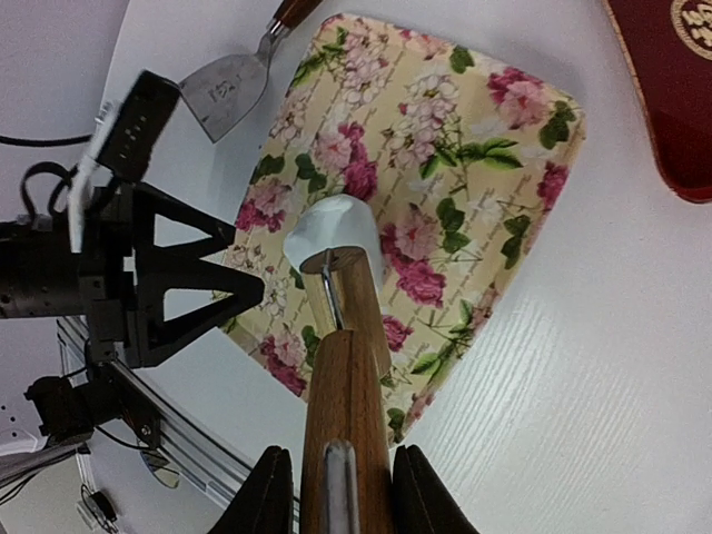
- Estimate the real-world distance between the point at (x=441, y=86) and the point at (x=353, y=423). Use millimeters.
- approx. 228 mm
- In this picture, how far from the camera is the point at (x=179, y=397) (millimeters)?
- approx. 423 mm
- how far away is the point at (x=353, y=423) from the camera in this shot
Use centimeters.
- approx. 10.5 cm
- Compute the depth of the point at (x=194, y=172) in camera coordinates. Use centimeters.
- approx. 35.9 cm
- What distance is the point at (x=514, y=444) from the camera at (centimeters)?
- approx. 24.9 cm
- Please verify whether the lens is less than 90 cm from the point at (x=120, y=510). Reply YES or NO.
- YES
